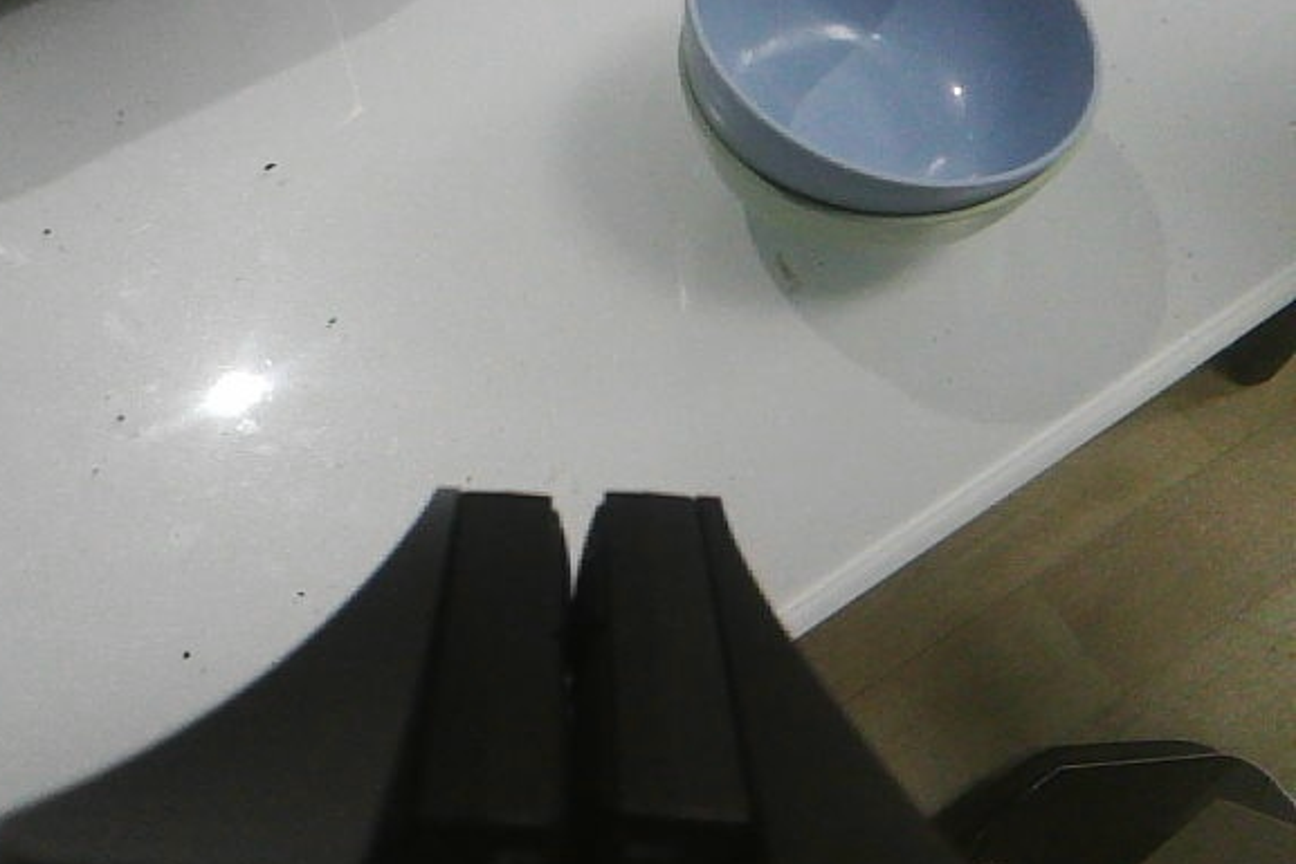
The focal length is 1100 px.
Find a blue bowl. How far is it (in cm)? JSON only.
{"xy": [888, 52], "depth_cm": 40.3}
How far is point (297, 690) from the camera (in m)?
0.078
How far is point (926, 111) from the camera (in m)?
0.395
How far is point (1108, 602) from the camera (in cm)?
104.5
